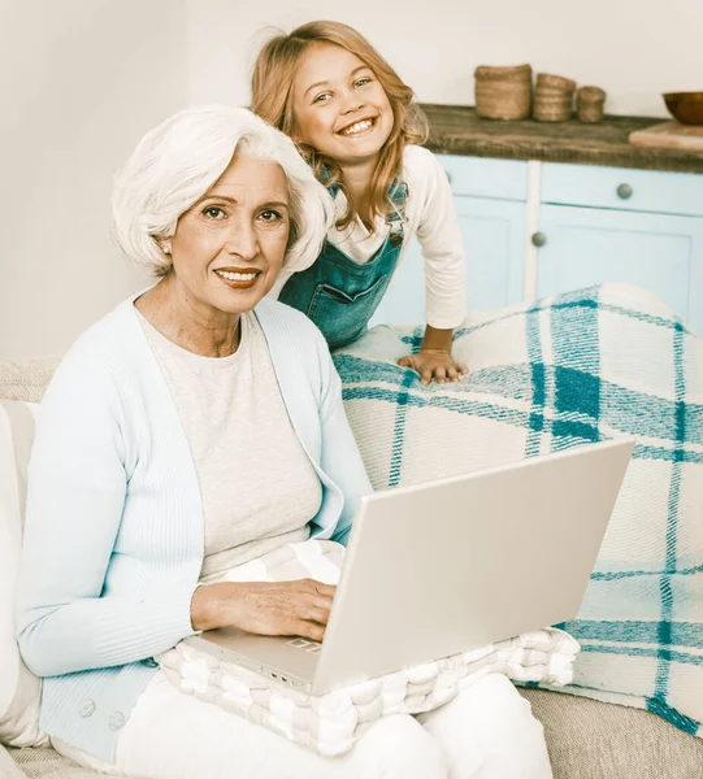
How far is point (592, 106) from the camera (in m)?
3.51
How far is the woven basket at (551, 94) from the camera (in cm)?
351.0
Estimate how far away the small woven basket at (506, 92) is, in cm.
353.1
